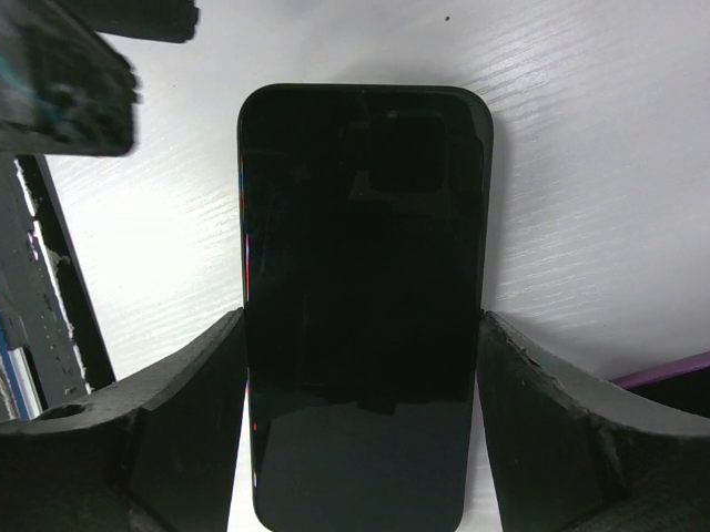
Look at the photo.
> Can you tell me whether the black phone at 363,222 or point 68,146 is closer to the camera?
point 68,146
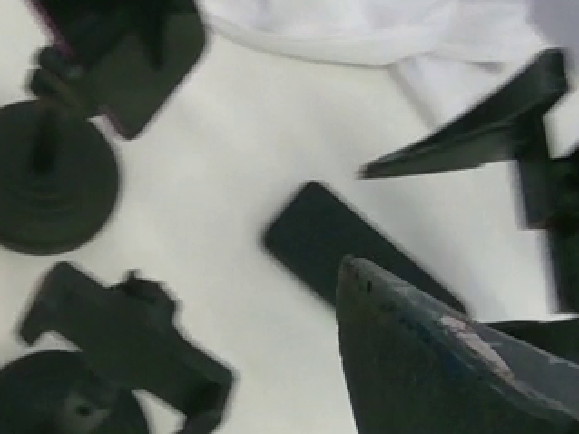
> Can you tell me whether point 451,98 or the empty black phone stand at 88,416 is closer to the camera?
the empty black phone stand at 88,416
